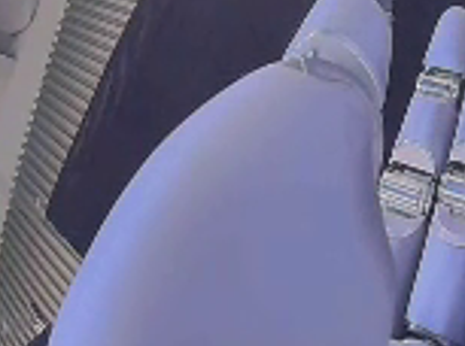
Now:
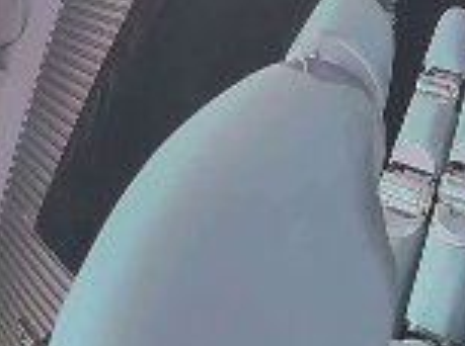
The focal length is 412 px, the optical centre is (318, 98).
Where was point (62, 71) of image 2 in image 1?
[71, 59]
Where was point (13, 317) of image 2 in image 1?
[23, 302]
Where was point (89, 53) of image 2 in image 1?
[98, 40]
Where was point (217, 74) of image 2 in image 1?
[226, 62]
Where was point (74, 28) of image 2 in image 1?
[82, 16]
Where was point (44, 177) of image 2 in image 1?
[54, 164]
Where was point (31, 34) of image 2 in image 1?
[41, 23]
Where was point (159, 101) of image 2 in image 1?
[169, 89]
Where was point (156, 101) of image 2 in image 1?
[166, 89]
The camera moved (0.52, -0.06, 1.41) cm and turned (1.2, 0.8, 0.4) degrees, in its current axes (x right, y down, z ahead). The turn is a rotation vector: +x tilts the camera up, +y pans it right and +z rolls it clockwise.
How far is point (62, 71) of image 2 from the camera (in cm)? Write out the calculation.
In image 1: (71, 59)
Lens distortion: too large to triangulate
Depth by eye ≈ 116.1 cm
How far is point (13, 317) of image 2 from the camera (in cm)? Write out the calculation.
In image 1: (23, 302)
Lens distortion: too large to triangulate
Depth by eye ≈ 102.4 cm
